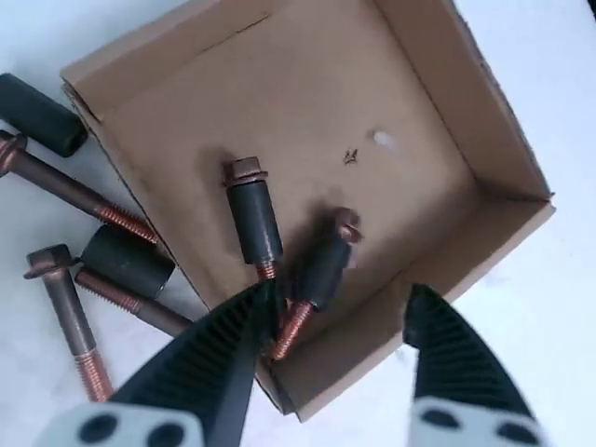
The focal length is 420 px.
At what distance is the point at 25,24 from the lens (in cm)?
17.8

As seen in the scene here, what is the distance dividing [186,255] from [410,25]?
16.0 centimetres

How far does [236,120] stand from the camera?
0.676 feet

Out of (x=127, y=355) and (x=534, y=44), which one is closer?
(x=127, y=355)

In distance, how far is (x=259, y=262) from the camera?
7.59 inches

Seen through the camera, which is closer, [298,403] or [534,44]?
[298,403]

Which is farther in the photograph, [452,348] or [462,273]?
[462,273]

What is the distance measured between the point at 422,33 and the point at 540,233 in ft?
0.48

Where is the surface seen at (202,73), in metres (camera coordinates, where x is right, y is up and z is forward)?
(-0.050, 0.072, 0.201)

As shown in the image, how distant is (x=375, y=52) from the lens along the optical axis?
0.757ft

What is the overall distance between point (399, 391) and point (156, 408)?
18.6 cm

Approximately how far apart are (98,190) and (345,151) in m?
0.12

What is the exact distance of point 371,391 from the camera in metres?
0.23

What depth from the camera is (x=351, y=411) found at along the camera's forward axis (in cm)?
22.6

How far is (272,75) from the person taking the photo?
0.696ft

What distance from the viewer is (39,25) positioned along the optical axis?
180mm

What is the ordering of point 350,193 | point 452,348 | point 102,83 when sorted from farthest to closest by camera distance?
point 350,193, point 102,83, point 452,348

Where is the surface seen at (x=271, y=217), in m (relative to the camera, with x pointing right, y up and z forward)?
(-0.017, 0.003, 0.195)

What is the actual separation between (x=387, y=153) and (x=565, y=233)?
0.456 feet

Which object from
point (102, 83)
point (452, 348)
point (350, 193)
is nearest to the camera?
point (452, 348)

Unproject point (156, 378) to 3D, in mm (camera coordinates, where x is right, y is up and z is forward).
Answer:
(-31, -32, 86)

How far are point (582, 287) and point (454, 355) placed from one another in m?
0.24

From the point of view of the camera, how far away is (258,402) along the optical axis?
0.21 m
